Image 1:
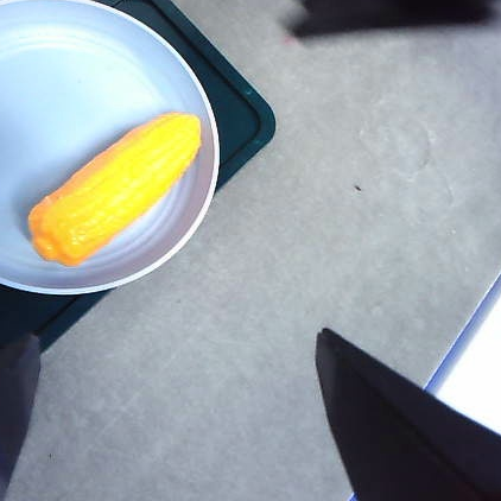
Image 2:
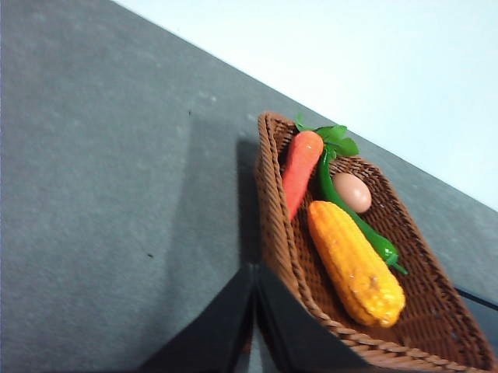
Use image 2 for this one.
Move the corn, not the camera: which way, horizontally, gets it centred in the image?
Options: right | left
left
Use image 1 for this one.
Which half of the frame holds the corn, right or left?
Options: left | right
left
